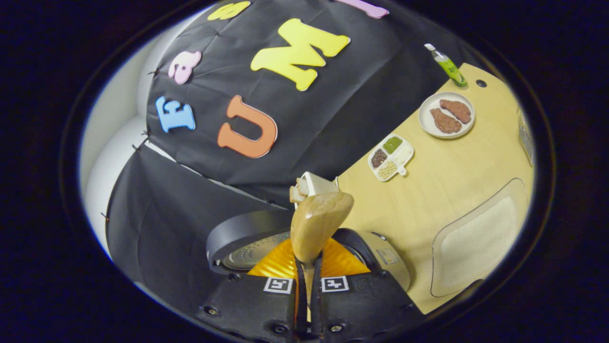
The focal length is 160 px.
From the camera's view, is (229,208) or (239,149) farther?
(229,208)

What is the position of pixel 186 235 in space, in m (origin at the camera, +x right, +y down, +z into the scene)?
(-0.793, 0.463, 0.709)

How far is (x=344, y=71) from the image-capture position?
0.44 metres

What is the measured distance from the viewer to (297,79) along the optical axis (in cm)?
48.6

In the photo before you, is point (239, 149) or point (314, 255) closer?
point (314, 255)

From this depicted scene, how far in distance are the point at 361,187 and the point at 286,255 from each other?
0.51 m

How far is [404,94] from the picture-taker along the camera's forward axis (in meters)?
0.44

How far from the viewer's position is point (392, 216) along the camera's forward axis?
0.37 meters

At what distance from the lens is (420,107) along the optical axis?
362 millimetres

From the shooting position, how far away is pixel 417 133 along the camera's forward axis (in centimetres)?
39.9

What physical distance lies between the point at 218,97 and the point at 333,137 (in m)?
0.59

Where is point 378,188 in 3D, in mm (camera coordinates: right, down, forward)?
(254, 54, 476)

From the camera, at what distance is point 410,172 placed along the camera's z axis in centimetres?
37.9

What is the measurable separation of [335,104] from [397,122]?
0.29 m

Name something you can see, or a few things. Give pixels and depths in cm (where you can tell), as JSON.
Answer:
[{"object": "rice cooker", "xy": [380, 252]}, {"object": "chopstick holder", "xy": [525, 136]}, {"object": "wooden spoon", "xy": [319, 221], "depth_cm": 7.8}, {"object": "green bottle", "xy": [447, 64]}, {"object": "white box", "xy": [309, 186], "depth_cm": 53.3}, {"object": "compartment dish", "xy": [390, 156], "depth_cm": 47.0}]

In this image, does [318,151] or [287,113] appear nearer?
[287,113]

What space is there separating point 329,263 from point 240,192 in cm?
85.1

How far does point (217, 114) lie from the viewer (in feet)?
1.94
